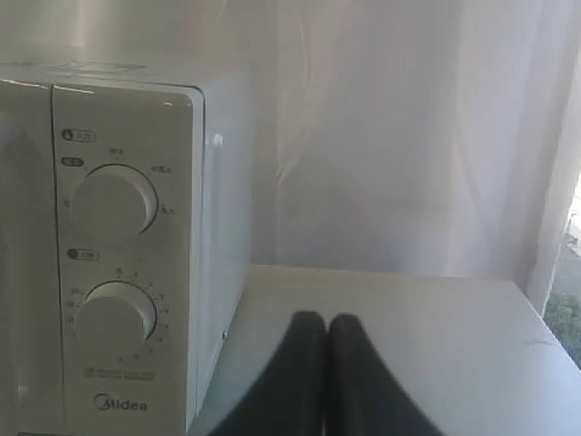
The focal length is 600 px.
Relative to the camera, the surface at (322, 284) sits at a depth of 694 millimeters.
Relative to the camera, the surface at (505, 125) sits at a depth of 709 millimeters.
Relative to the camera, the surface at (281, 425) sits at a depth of 78 millimeters.
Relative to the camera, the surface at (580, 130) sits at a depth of 697 millimeters.
